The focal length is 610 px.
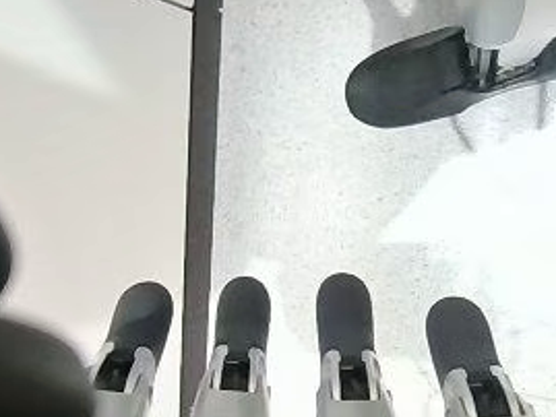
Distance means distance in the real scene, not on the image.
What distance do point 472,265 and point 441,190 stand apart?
0.216 feet

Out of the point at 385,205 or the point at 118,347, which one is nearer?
the point at 118,347

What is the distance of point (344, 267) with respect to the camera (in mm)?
550

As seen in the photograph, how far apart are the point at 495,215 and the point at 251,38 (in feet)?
0.832

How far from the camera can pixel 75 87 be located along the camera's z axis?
385 millimetres

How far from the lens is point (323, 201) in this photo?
1.816ft

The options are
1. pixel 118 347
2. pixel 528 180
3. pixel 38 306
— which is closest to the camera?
pixel 118 347

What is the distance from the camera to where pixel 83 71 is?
1.285ft

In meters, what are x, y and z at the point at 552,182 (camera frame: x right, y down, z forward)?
(0.207, -0.017, 0.487)

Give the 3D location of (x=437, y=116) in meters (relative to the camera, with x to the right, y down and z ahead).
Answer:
(0.126, -0.071, 0.516)

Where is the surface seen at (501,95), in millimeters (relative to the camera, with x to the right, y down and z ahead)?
(168, -83, 497)

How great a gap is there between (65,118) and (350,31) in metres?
0.260

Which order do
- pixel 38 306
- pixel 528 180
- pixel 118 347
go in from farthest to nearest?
pixel 528 180 > pixel 38 306 > pixel 118 347

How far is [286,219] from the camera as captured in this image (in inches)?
22.27

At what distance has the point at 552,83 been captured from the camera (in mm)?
485

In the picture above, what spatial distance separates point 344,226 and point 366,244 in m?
0.026

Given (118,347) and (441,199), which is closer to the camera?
(118,347)

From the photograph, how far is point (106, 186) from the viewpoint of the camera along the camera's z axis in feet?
1.367

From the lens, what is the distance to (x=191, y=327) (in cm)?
54.9

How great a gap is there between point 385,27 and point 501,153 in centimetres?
13.6

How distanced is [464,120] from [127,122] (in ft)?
0.853

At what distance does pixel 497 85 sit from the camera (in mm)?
493

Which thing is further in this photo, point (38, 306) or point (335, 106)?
point (335, 106)
